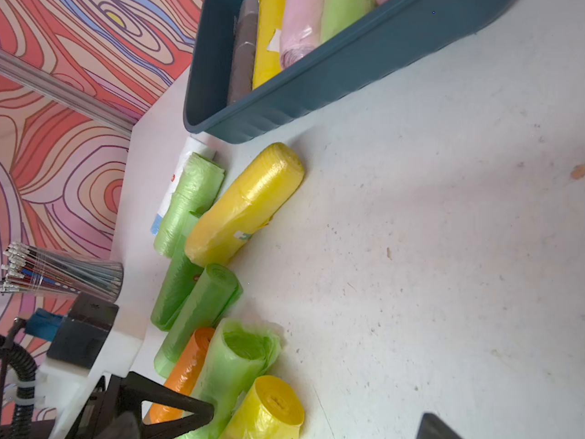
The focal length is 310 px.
Q: After a vertical flip (top swapped with bottom), which half of the image would the part of the dark teal storage box located at [436, 12] be in, right or left?
A: right
Q: Which vertical edge of the picture, right or left, is furthest from the dark teal storage box located at [436, 12]?
A: left
